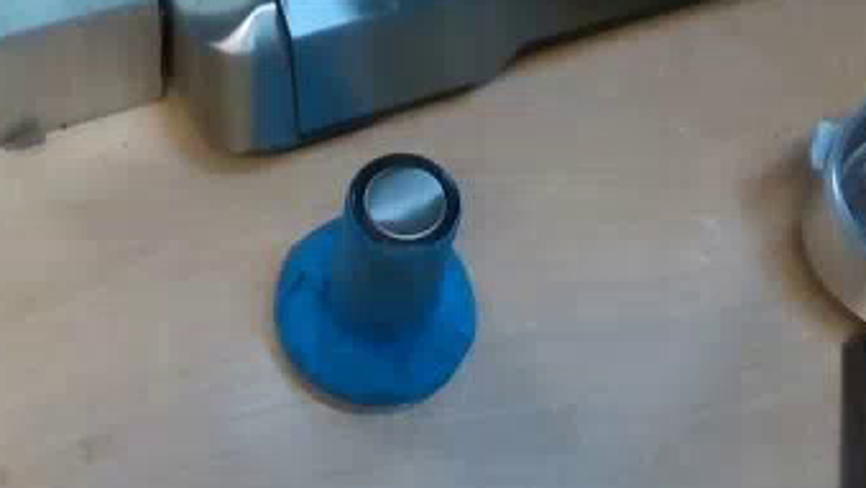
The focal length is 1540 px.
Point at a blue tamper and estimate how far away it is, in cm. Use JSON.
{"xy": [374, 305], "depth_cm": 35.7}
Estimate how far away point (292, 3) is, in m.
0.38
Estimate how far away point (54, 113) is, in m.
0.41
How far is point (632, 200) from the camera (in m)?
0.42
